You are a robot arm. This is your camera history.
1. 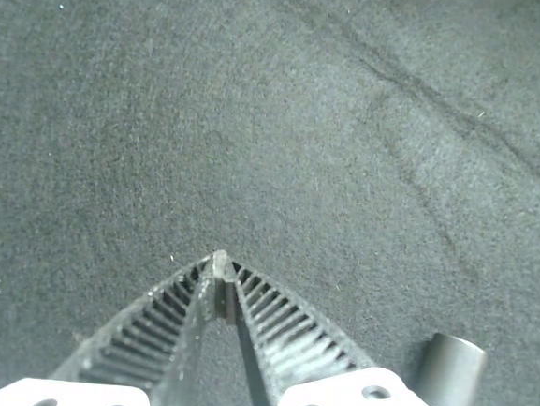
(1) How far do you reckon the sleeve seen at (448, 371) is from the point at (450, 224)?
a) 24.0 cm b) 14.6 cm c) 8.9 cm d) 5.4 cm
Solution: d
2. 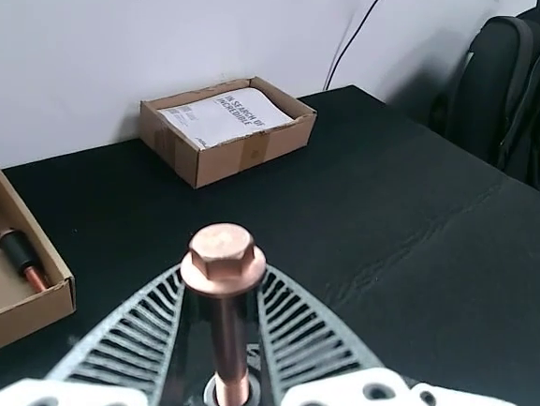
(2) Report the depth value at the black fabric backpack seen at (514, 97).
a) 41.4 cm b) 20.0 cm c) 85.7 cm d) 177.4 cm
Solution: c
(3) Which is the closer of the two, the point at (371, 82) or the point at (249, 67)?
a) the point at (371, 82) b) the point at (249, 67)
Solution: b
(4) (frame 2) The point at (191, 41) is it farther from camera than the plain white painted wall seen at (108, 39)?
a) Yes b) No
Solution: a
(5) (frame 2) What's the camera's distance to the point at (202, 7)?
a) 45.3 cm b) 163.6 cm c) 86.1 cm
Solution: a
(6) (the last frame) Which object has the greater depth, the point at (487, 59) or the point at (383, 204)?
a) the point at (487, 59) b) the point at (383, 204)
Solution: a
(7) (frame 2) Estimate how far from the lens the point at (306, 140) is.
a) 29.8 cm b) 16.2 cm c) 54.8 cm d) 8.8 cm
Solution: c
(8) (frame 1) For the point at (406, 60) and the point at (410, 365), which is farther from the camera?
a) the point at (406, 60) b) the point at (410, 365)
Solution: a
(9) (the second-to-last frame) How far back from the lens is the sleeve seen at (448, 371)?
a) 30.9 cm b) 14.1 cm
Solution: b
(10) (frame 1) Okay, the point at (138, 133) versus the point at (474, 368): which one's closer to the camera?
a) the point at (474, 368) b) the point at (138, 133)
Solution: a
